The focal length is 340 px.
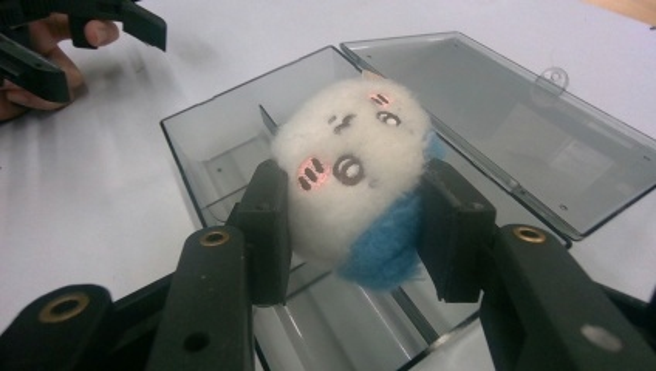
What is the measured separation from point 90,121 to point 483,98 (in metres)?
0.314

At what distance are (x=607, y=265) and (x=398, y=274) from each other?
5.63 inches

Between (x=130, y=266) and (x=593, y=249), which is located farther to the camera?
(x=130, y=266)

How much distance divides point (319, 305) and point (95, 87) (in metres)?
0.294

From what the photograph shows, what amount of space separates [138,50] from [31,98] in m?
0.109

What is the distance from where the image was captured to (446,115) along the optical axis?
23.8 centimetres

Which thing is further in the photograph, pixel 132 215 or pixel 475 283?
pixel 132 215

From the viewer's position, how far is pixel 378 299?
0.551ft

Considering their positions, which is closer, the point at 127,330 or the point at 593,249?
the point at 127,330

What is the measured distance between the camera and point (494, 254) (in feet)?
0.230

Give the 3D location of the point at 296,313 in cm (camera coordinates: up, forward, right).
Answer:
(-6.4, 16.8, -1.6)

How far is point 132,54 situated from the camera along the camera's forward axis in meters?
0.335

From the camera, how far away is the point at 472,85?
0.252 m

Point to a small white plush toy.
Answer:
(351, 164)

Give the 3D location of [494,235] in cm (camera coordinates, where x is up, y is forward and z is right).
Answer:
(-1.1, 7.3, 3.6)

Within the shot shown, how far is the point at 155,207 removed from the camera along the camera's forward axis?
0.719ft

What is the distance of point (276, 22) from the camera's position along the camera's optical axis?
342 millimetres

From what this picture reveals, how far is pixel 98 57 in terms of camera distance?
1.116ft
